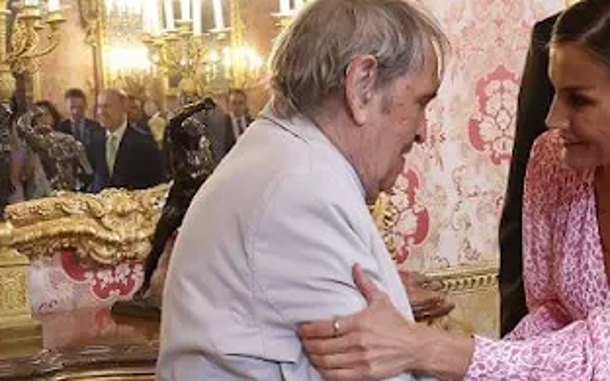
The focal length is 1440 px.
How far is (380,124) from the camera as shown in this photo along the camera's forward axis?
5.95 feet

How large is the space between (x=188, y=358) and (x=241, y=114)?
240 cm

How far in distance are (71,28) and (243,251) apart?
7.39ft

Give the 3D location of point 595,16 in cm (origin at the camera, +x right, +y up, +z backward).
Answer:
(39, 24, -193)

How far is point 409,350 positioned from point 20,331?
64.2 inches

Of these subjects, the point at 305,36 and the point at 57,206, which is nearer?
the point at 305,36

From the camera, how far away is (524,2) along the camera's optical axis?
187 inches

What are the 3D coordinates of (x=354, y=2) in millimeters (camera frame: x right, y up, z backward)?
(62, 233, -1795)

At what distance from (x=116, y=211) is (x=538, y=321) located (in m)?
1.96

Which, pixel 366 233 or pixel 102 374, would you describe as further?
pixel 102 374

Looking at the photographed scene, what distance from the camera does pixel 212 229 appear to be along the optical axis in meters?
1.75

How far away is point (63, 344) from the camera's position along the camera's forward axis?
328 centimetres

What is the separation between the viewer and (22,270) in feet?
10.7

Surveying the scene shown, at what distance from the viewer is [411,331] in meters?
1.77

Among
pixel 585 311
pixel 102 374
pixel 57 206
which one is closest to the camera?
pixel 585 311

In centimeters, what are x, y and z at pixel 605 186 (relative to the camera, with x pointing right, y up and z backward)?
(44, 1, -207)

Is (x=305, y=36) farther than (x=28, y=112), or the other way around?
(x=28, y=112)

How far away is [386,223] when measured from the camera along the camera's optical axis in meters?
4.45

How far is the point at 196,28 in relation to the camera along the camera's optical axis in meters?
4.08

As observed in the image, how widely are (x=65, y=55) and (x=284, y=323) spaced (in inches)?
89.3

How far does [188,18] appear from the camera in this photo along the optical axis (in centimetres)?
407

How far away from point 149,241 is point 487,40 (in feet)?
4.62

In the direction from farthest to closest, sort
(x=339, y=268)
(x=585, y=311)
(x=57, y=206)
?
(x=57, y=206), (x=585, y=311), (x=339, y=268)
